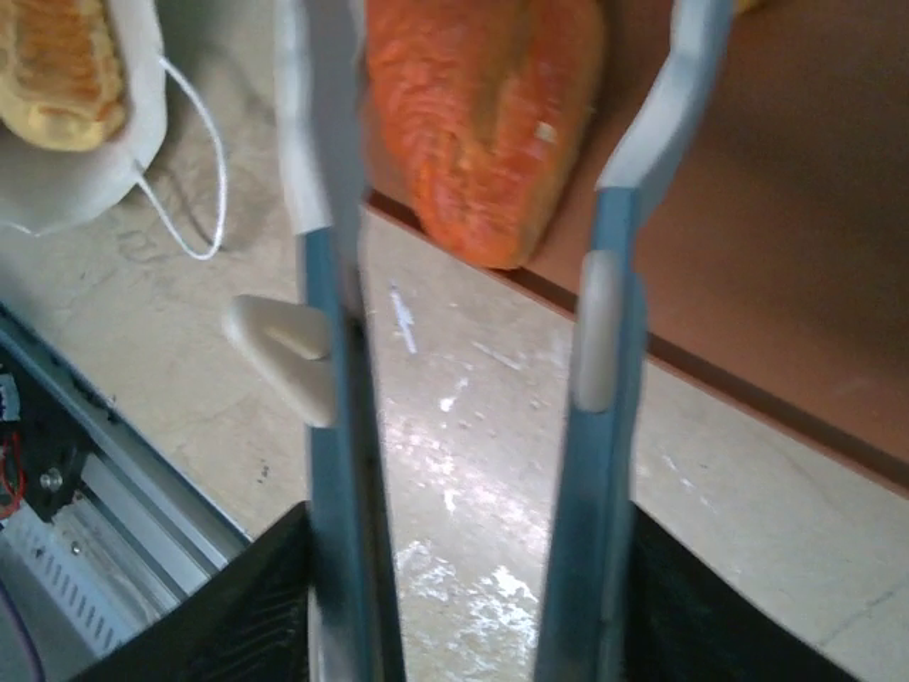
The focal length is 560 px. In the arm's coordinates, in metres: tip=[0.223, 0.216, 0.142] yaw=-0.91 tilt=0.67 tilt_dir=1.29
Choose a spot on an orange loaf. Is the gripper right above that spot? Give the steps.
Orange loaf: at (483, 114)
Going straight down, the gripper lands at: (614, 433)
Error right in the picture ≈ -0.035 m
Error up in the picture ≈ 0.117 m
Picture right, in the arm's axes = (cos(yaw), sin(yaw)) = (cos(-0.91), sin(-0.91)) = (0.614, -0.790)
Picture up, in the arm's axes = (-sin(yaw), cos(yaw)) = (0.790, 0.614)
Move = error right · picture right + error up · picture up = -0.035 · (0.614, -0.790) + 0.117 · (0.790, 0.614) = (0.071, 0.099) m
Target = tip + move = (0.223, 0.216) + (0.071, 0.099) = (0.294, 0.315) m
Length of the move = √(0.071² + 0.099²) = 0.122 m
Lined up (within 0.02 m)? 0.122 ≥ 0.02, so no
